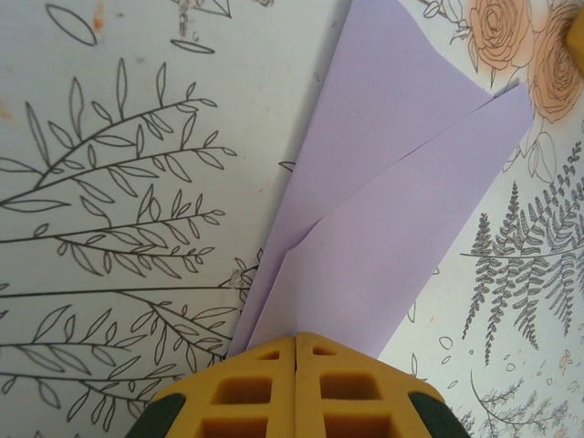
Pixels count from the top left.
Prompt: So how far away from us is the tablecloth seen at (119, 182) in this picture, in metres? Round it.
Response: I'd estimate 0.07m.

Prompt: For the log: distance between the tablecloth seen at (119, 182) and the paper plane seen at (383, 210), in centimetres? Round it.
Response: Roughly 7cm.

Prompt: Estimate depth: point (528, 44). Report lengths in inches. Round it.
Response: It's about 5in away.

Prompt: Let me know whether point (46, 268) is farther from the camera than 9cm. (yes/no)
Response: No.

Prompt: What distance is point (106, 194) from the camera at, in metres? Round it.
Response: The depth is 0.06m.

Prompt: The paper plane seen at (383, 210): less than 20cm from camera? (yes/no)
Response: Yes.

